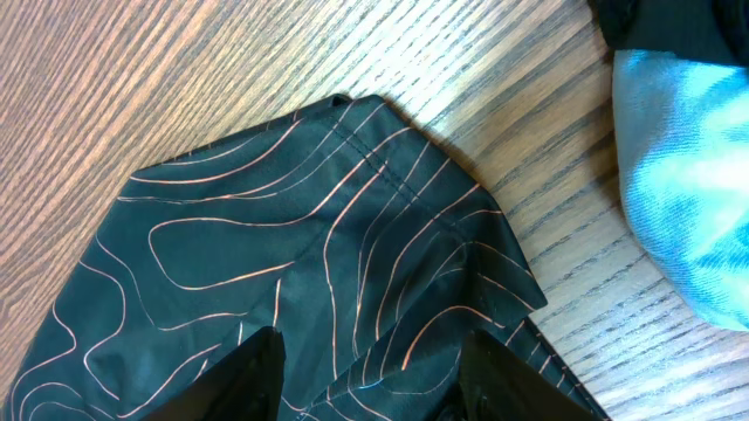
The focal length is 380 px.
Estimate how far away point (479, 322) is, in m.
0.139
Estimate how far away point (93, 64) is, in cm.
16.4
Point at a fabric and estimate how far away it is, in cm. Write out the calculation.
Location: (680, 97)
Edge pixels: (681, 60), (681, 291)
Apparent size = 291 - 60 = 231 px
Actual size ≈ 6.4 cm
Distance = focal length · actual size / apparent size = 380 · 6.4 / 231 = 10.5 cm
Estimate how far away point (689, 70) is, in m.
0.096
